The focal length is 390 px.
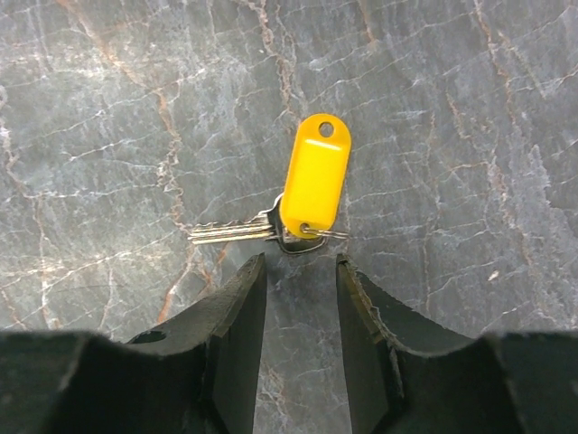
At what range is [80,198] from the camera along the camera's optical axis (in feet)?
0.472

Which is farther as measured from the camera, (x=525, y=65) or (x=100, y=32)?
(x=525, y=65)

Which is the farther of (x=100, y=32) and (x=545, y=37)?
(x=545, y=37)

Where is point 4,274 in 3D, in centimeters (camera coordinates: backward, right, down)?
(-14.3, -10.2, 2.1)

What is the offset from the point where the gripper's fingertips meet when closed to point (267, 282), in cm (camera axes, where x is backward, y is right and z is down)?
(-0.8, -1.3, 0.9)

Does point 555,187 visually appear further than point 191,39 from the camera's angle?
Yes

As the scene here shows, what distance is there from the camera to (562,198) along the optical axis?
0.564 feet

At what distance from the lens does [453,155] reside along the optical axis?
0.162 meters

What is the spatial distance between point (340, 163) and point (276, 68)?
0.043 metres

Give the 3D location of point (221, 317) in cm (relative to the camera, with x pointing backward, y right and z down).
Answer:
(-8.8, -1.5, 2.3)

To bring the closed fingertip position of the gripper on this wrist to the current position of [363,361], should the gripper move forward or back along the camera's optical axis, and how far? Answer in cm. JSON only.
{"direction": "back", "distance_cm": 6.6}

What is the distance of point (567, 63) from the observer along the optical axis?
165mm

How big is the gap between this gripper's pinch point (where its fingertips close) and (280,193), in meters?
0.028

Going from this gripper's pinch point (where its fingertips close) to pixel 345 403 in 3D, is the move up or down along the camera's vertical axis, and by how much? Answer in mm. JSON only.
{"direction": "down", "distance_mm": 64}

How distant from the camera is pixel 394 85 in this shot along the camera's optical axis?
15.5cm

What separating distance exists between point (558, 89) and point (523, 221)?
0.196 feet

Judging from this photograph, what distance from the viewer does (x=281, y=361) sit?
162 mm

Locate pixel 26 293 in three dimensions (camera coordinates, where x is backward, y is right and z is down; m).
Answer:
(-0.145, -0.095, 0.028)

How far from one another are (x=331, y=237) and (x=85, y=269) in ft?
0.309

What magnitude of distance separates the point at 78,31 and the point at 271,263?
0.108m

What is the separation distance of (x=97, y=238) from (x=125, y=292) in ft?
0.075

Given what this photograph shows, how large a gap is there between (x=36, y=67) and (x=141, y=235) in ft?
0.221

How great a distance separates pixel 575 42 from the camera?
164mm

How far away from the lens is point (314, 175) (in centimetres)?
14.7

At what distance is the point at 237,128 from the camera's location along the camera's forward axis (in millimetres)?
149
